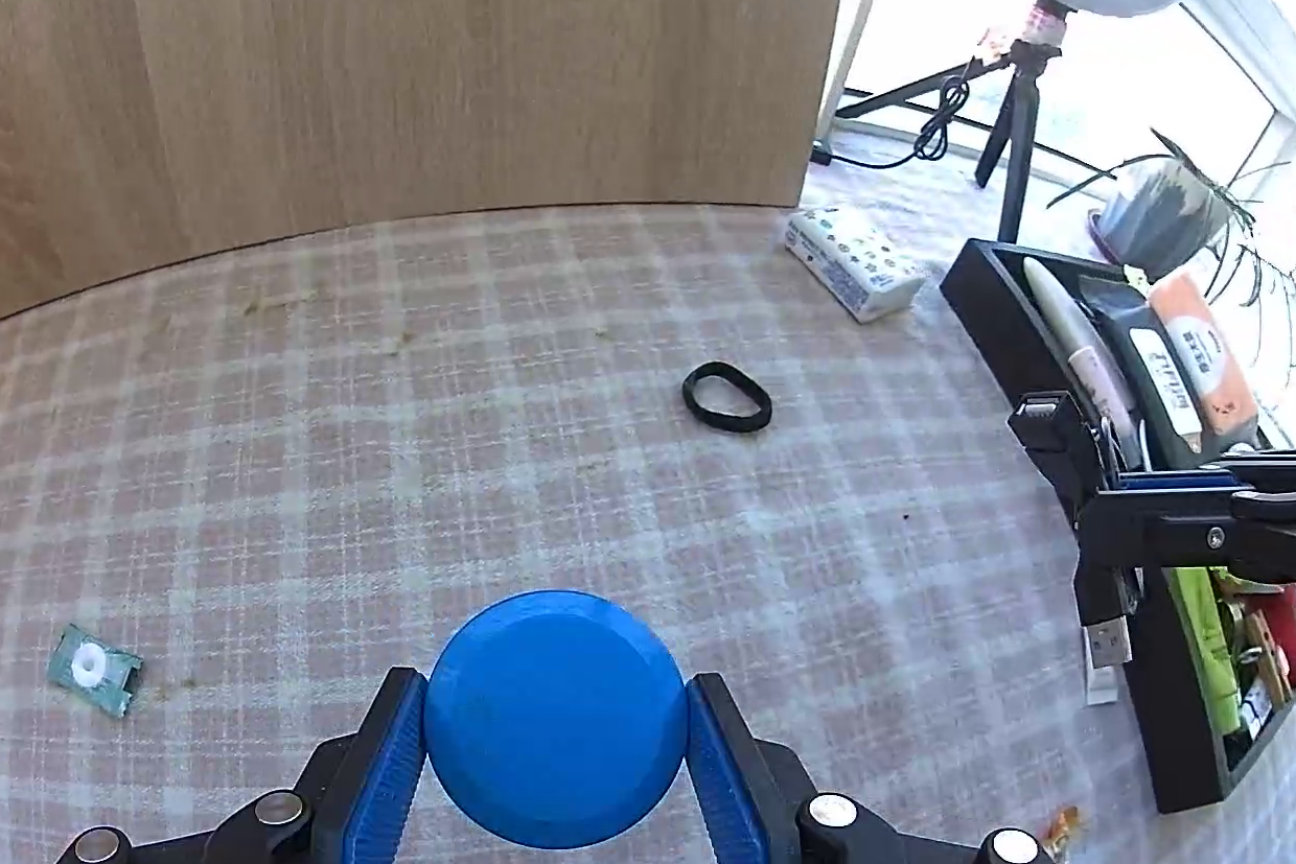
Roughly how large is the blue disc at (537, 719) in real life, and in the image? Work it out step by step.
Actual size ≈ 4.7 cm
Edge pixels: (424, 719), (686, 719)
Apparent size = 686 − 424 = 262 px
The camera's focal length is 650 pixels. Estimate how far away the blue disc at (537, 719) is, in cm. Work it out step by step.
Distance from the camera = focal length × actual size ÷ apparent size = 650 × 4.7 ÷ 262 = 11.7 cm
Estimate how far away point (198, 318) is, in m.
0.296
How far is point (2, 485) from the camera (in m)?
0.241
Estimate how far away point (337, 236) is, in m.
0.328
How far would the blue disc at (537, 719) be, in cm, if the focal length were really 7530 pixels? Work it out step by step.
Distance from the camera = focal length × actual size ÷ apparent size = 7530 × 4.7 ÷ 262 = 135.1 cm
